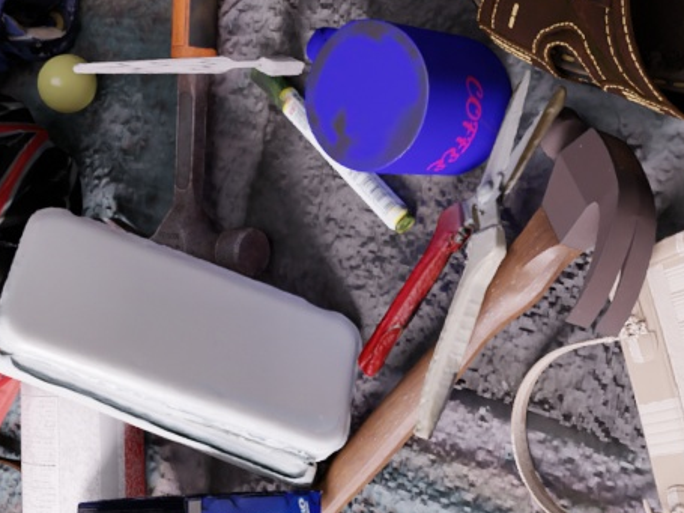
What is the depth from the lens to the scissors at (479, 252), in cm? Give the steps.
Edge pixels: (558, 87), (412, 434)
Physical size across the view: about 19.8 cm
Size in the image = sqrt((558 - 412)^2 + (434 - 87)^2) = 376 px
Focal length: about 1380 px
Distance from the camera = focal length * physical size / size in the image = 1380 * 19.8 / 376 = 72.7 cm
